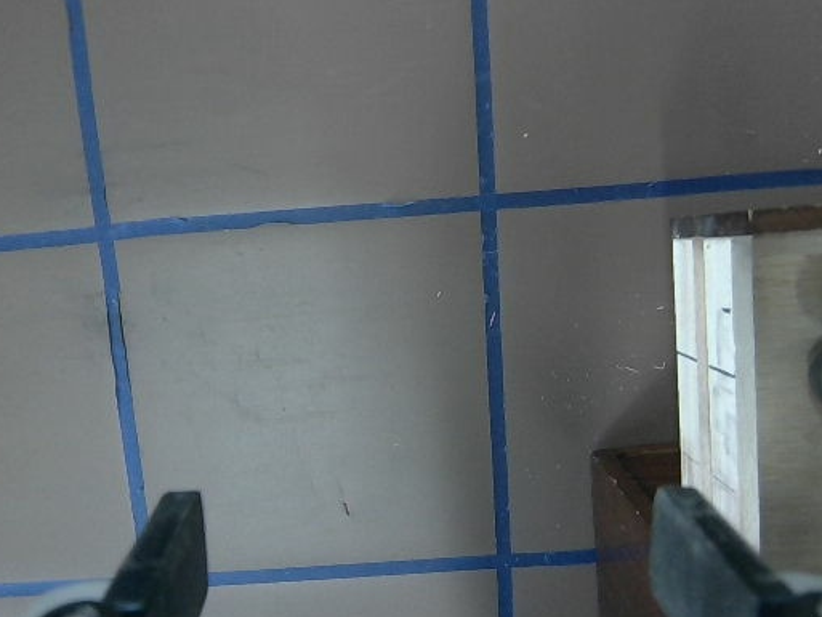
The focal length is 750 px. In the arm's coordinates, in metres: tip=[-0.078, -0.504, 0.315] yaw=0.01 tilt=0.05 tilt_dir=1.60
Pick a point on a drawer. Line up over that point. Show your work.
Drawer: at (707, 367)
Spot straight below the gripper: (405, 299)
Error right in the image ~ 0.128 m
Error up in the image ~ -0.011 m
Image right, in the arm's axes = (cos(yaw), sin(yaw)) = (cos(0.01), sin(0.01)) = (1.000, 0.010)
Image up, in the arm's axes = (-sin(yaw), cos(yaw)) = (-0.010, 1.000)
Move = error right * image right + error up * image up = 0.128 * (1.000, 0.010) + (-0.011) * (-0.010, 1.000) = (0.128, -0.010) m
Target = tip + move = (-0.078, -0.504) + (0.128, -0.010) = (0.050, -0.514) m
Distance to move = sqrt(0.128**2 + (-0.010)**2) = 0.128 m
Lined up already (within 0.02 m)? 0.128 >= 0.02, so no
